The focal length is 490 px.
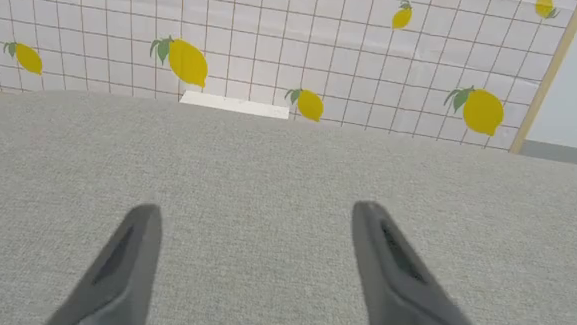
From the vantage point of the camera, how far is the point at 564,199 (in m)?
0.428

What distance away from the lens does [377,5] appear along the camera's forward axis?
2.983 feet

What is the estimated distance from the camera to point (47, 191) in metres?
0.338

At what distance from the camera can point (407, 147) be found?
470 millimetres

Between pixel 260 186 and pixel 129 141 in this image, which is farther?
pixel 129 141

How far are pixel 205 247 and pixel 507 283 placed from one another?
0.633 feet

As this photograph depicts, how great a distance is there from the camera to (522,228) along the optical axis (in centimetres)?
37.6

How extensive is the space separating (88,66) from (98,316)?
1013 mm

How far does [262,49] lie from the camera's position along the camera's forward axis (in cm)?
95.6

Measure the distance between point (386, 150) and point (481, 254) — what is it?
0.143 metres

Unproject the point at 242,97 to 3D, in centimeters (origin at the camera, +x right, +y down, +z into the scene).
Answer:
(-9.7, -13.5, 100.7)

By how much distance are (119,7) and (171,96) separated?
0.199 m

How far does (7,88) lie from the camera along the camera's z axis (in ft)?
3.347

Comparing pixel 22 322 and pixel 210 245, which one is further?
pixel 210 245

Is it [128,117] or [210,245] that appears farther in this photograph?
[128,117]

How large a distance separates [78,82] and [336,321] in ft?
2.981

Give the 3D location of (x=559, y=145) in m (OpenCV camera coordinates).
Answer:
(0.641, -0.040, 1.234)

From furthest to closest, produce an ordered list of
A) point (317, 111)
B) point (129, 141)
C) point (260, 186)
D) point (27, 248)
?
1. point (317, 111)
2. point (129, 141)
3. point (260, 186)
4. point (27, 248)

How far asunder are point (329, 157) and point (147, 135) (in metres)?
0.160

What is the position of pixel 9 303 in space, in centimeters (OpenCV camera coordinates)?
(-15.4, 7.8, 25.1)

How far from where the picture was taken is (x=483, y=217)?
0.382m

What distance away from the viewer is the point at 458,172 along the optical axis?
44.3cm

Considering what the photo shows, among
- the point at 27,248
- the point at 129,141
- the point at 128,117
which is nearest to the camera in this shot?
the point at 27,248
